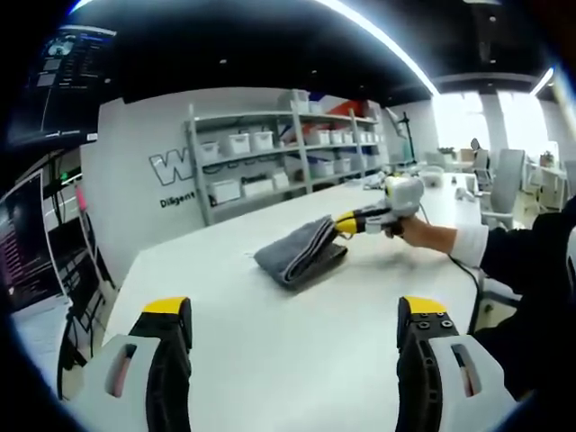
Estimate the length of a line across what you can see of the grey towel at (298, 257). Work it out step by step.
Actual size ~ 16.0 cm
Edge pixels: (269, 274), (334, 238)
Size in the image = sqrt((334 - 269)**2 + (274 - 238)**2) = 74 px
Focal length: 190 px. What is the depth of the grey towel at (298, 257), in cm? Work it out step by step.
Depth = focal length * actual size / size in the image = 190 * 16.0 / 74 = 41.1 cm
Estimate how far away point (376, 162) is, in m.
4.13
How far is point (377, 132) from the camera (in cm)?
448.1
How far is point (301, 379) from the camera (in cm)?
17.1
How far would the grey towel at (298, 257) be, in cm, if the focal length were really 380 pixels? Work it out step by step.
Depth = focal length * actual size / size in the image = 380 * 16.0 / 74 = 82.2 cm
